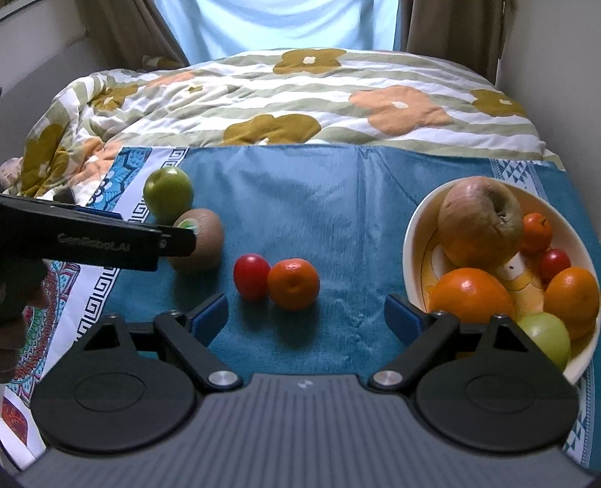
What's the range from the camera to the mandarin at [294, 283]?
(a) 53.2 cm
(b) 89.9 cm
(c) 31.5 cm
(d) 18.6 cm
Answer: (d)
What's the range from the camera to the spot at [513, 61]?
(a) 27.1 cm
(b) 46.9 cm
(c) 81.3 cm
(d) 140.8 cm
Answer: (c)
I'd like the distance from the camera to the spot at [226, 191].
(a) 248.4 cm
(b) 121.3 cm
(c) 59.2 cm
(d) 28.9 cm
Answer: (d)
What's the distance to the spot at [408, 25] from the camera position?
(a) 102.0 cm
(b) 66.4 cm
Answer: (a)
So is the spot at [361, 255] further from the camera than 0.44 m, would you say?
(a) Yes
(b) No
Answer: (b)
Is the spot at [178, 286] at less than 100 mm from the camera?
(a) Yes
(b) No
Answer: (b)
